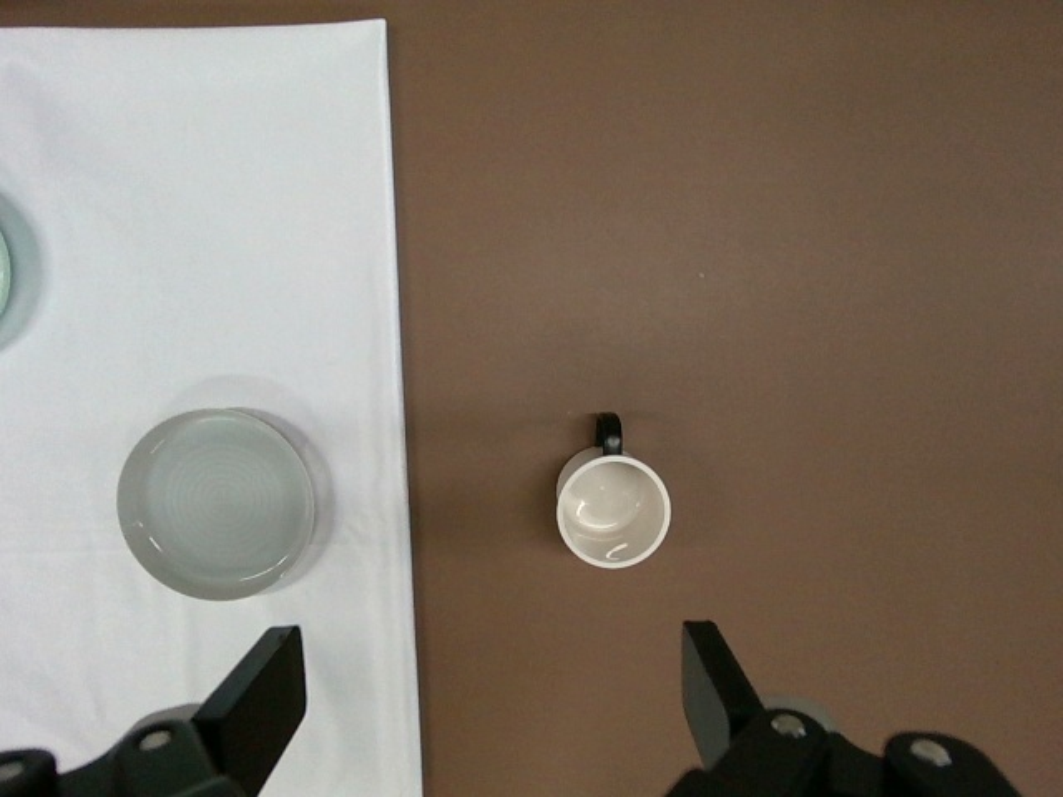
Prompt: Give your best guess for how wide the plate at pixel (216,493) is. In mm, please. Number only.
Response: 184

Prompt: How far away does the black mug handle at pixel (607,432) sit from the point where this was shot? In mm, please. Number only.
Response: 579

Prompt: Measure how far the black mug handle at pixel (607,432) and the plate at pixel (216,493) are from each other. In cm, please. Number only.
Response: 37.6

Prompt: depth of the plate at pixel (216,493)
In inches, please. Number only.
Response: 24.1

